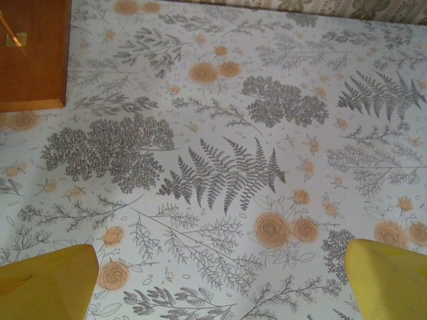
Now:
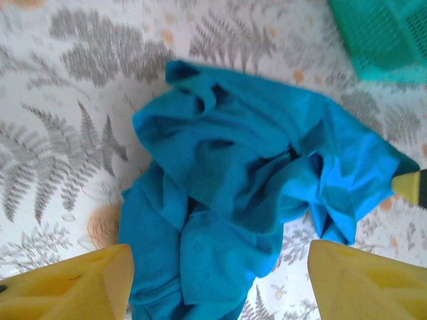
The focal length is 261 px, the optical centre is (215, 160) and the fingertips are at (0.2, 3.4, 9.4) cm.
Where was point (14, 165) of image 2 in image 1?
[215, 173]
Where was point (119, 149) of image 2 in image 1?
[280, 172]
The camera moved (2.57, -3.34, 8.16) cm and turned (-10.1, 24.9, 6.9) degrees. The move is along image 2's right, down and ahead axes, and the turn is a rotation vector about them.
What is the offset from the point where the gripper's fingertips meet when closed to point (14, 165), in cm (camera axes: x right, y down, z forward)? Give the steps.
Match in image 1: (215, 173)
Lens distortion: small
Corrected for the turn = (215, 173) rotated by (10.1, -24.9, -6.9) degrees = (92, 132)
Disparity in x = 92 - 14 = 78 px
Pixels from centre = 92 - 215 = -123 px
Depth = (focal length * move right - pixels from centre * move ahead) / disparity = (261 * 2.57 - (-123) * 8.16) / 78 = (670.77 - (-1003.68)) / 78 = 1674.45 / 78 = 21.5 cm
Right of the camera: about -16.9 cm
Down from the camera: about 0.4 cm
Offset = (right, down, depth) - fingertips = (-16.9, 0.4, 21.5) - (0.2, 3.4, 9.4) = (-17.1, -3.0, 12.1) cm
If I closed now, would that point be between the fingertips? no
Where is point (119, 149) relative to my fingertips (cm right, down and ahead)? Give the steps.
Match in image 1: (280, 172)
Lens distortion: small
Corrected for the turn = (280, 172) rotated by (10.1, -24.9, -6.9) degrees = (163, 124)
Disparity in x = 163 - 119 = 44 px
Pixels from centre = 163 - 215 = -52 px
Depth = (focal length * move right - pixels from centre * move ahead) / disparity = (261 * 2.57 - (-52) * 8.16) / 44 = (670.77 - (-424.32)) / 44 = 1095.09 / 44 = 24.9 cm
Right of the camera = (x - centre x) * depth / focal length = (119 - 215) * 24.9 / 261 = -9.2 cm
Down from the camera = (y - centre y) * depth / focal length = (149 - 160) * 24.9 / 261 = -1.0 cm
Offset = (right, down, depth) - fingertips = (-9.2, -1.0, 24.9) - (0.2, 3.4, 9.4) = (-9.4, -4.4, 15.5) cm
If I closed now, would that point be between the fingertips? no
